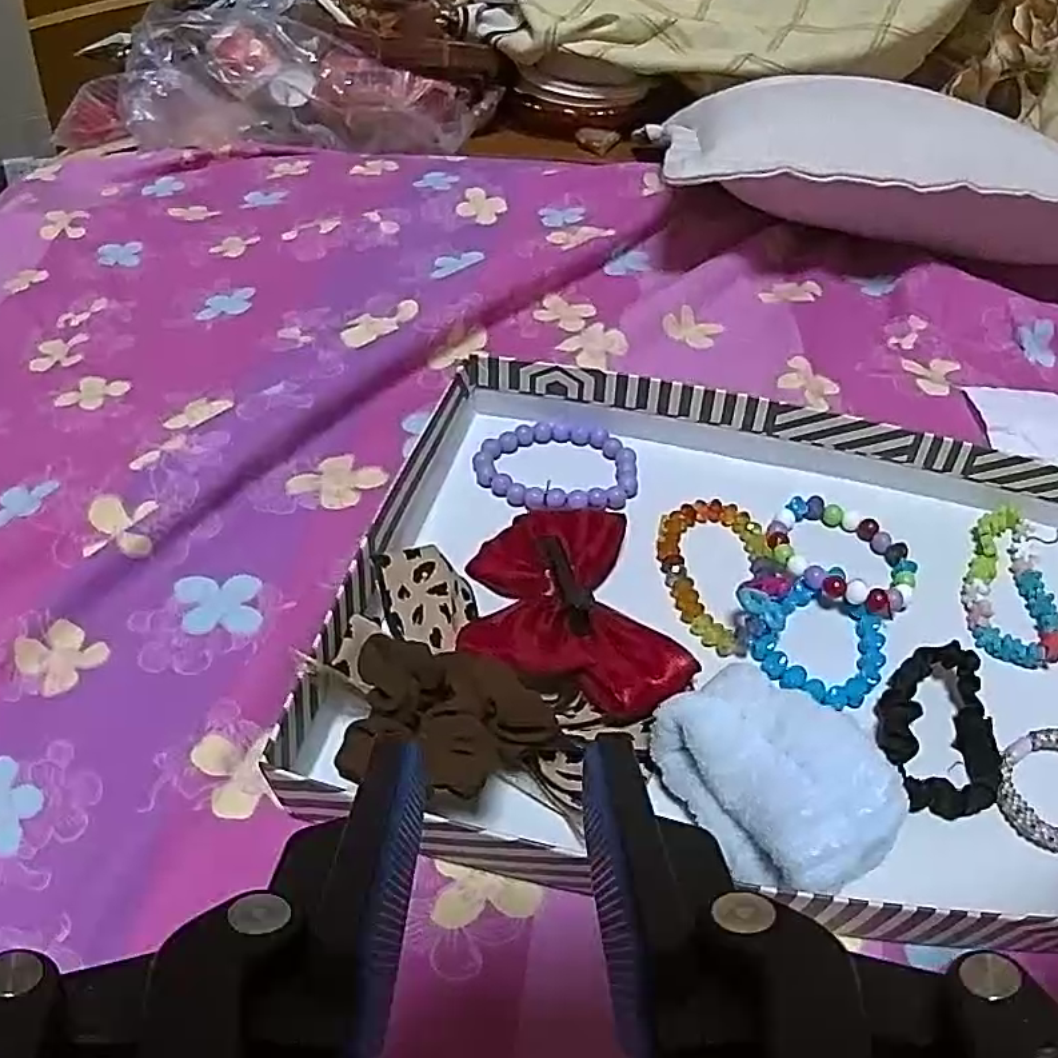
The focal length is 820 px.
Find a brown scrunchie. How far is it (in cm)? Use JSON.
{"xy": [464, 709], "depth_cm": 24.1}
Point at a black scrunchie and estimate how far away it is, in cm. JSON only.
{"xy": [954, 666], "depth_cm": 28.8}
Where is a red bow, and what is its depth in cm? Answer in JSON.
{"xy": [546, 558], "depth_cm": 31.8}
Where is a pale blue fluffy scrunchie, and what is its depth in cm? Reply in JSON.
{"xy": [790, 786], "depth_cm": 22.8}
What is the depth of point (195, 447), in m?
0.370
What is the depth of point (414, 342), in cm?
42.2
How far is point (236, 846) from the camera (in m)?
0.256
